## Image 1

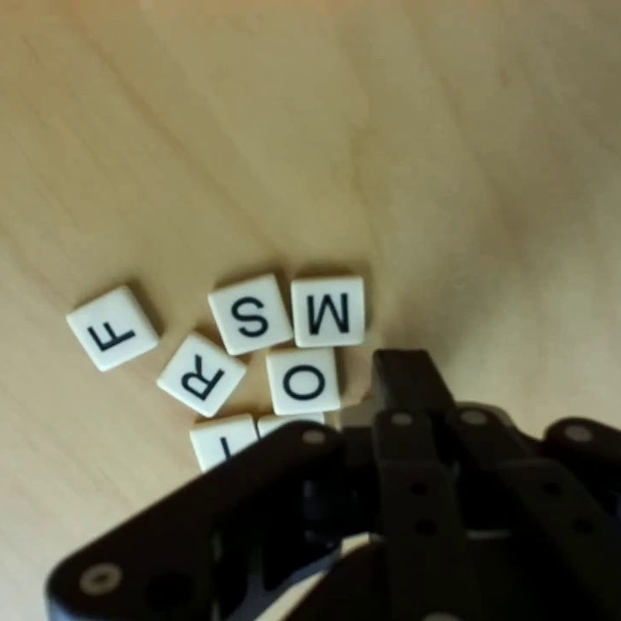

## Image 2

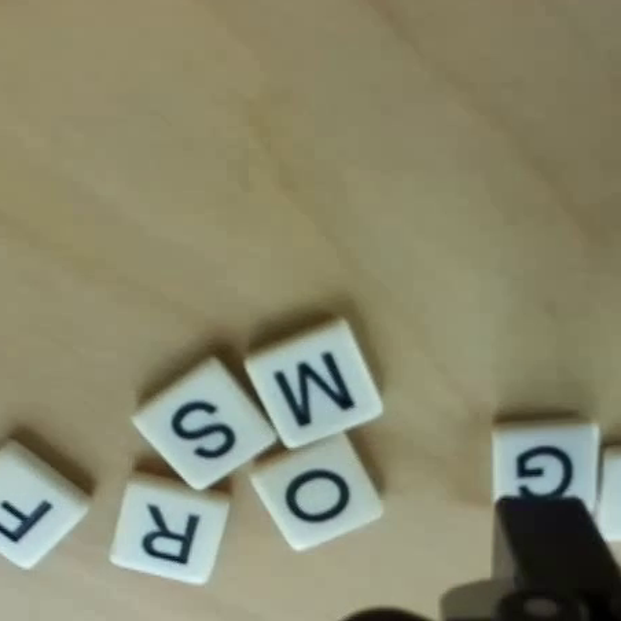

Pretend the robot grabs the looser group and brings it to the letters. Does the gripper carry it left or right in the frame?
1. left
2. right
2
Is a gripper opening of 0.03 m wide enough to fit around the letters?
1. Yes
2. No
1
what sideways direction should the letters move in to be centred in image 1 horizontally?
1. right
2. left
1
